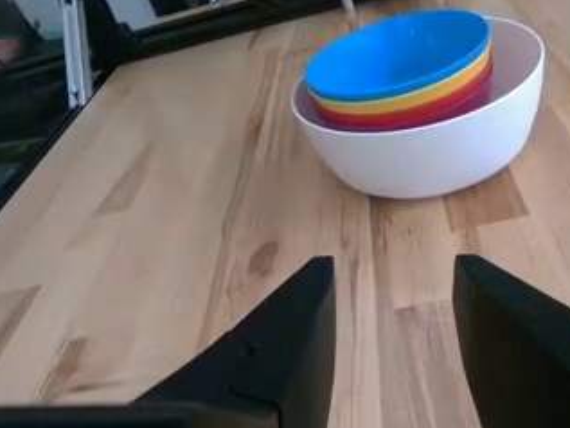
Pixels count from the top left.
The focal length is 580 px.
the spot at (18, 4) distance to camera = 2347 mm
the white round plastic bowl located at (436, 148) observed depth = 308 mm
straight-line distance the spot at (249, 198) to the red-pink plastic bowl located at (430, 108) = 151 mm
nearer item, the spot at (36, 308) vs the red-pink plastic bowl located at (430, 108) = The red-pink plastic bowl located at (430, 108)
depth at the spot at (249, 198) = 417 mm
